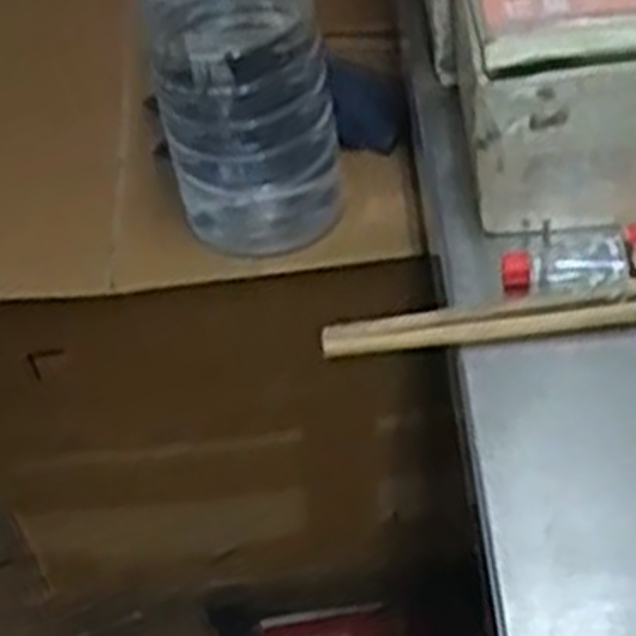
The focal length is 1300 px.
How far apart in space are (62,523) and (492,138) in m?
0.463

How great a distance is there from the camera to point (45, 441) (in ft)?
2.664

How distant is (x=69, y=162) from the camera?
97.4 cm

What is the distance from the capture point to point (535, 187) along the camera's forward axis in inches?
22.55

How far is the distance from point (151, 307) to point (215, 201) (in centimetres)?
6.9

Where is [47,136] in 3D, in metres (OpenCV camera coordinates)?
(-0.193, -0.128, 0.951)

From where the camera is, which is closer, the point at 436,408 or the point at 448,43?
the point at 448,43

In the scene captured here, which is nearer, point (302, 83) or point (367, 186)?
point (302, 83)

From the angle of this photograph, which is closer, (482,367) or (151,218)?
(482,367)

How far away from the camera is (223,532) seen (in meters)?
0.884

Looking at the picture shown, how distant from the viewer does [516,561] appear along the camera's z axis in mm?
459

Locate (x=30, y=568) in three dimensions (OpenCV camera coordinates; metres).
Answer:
(-0.334, 0.291, 1.494)

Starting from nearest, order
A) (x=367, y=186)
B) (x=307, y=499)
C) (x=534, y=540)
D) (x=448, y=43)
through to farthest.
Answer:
(x=534, y=540), (x=448, y=43), (x=367, y=186), (x=307, y=499)

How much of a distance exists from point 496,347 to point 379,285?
0.630ft

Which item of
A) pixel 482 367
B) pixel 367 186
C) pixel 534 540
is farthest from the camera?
pixel 367 186

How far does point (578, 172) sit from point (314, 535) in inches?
16.00

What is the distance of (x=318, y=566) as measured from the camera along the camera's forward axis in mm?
922

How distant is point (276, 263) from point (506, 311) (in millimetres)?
198

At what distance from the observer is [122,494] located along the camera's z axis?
2.794 feet

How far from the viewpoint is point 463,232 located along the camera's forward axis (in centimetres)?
71.9

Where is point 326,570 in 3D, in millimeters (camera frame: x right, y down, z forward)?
(6, 182, 927)

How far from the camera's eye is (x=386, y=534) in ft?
2.952

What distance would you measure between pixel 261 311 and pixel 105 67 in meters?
0.295
